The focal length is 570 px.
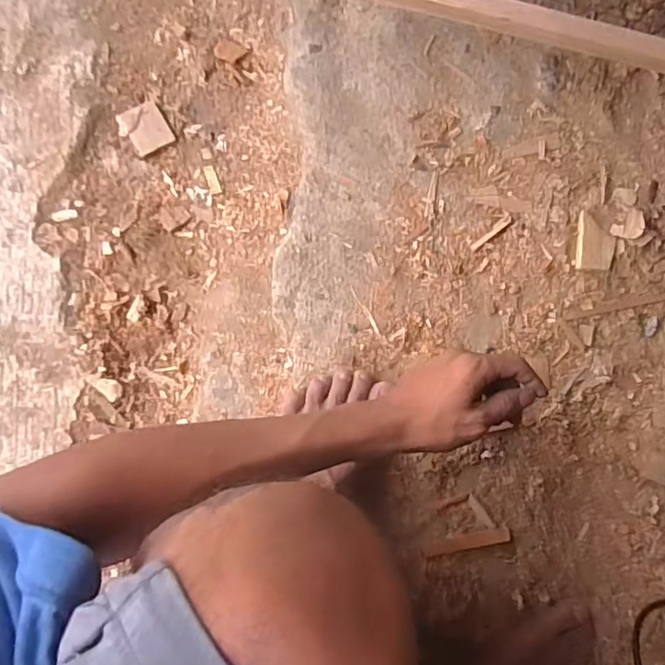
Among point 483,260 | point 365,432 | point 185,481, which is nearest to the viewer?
point 185,481

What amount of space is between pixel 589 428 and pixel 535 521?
112 millimetres

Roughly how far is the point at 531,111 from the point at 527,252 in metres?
0.138

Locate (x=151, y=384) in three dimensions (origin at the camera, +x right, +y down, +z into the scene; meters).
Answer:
(-0.162, 0.049, 0.593)

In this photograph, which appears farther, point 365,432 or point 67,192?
point 67,192

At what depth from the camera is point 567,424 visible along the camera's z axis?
0.551 meters

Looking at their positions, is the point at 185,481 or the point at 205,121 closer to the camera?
the point at 185,481

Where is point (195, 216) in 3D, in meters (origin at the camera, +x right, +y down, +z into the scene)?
(-0.120, -0.111, 0.575)

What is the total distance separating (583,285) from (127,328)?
0.444 m

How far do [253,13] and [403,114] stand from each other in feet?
0.540

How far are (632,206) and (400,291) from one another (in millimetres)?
249

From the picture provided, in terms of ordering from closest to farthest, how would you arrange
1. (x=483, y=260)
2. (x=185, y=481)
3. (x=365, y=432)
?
(x=185, y=481) → (x=365, y=432) → (x=483, y=260)

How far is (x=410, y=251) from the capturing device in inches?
21.27

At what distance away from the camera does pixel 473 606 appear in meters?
0.569

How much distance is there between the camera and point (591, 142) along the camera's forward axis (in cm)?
52.7

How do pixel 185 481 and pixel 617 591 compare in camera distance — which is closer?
pixel 185 481

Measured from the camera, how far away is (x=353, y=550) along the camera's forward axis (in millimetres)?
188

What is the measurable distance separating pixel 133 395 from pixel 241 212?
7.94 inches

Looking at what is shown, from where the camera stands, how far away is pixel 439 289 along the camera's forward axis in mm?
541

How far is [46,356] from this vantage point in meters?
0.592

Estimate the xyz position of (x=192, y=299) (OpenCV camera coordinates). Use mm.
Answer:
(-124, -32, 583)

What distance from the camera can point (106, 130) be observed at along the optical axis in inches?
22.45

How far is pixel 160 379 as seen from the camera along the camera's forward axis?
1.942 feet
